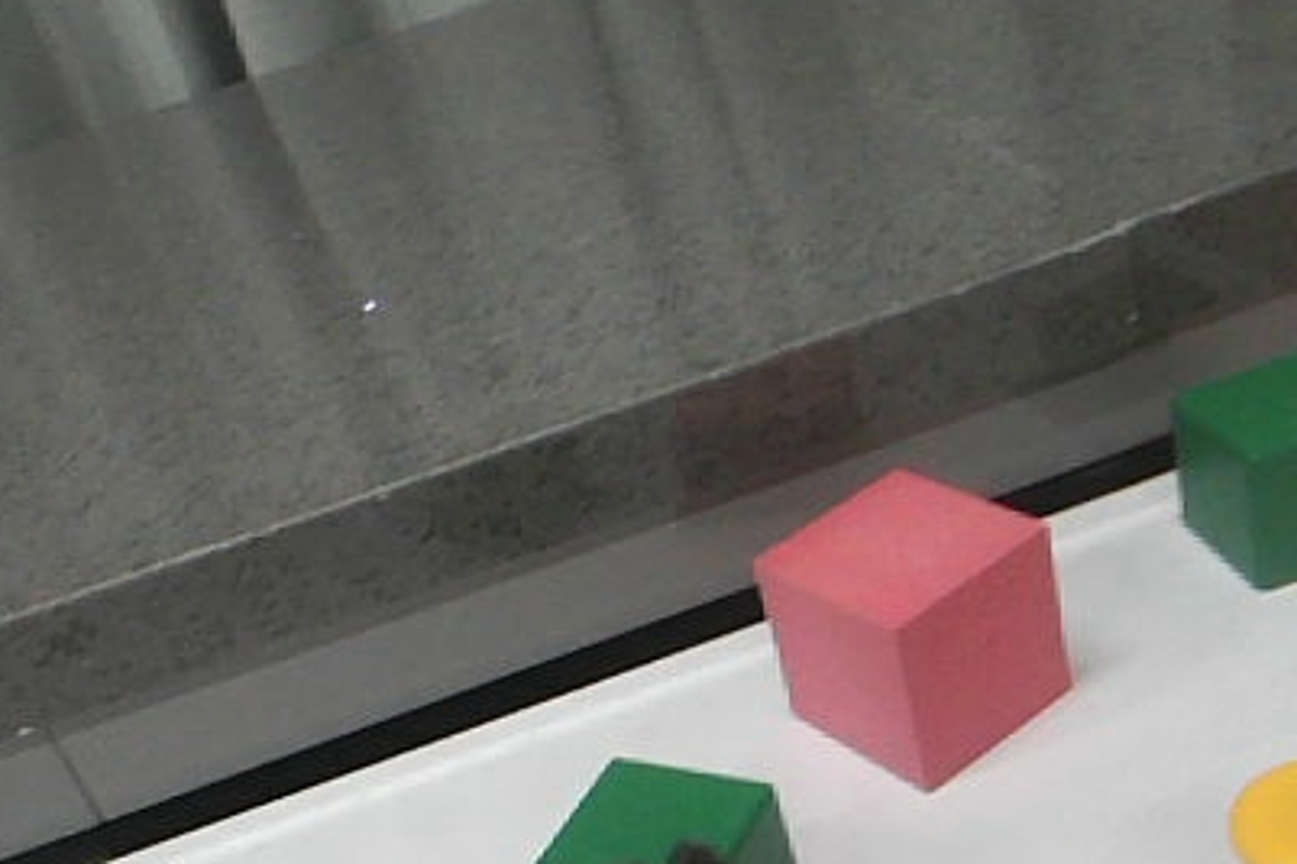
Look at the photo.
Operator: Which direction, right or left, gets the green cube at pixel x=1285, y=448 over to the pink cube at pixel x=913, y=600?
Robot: left
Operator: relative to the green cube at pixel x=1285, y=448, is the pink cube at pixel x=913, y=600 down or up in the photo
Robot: down
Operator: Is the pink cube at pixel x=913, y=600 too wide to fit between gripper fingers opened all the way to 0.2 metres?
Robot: Nope.
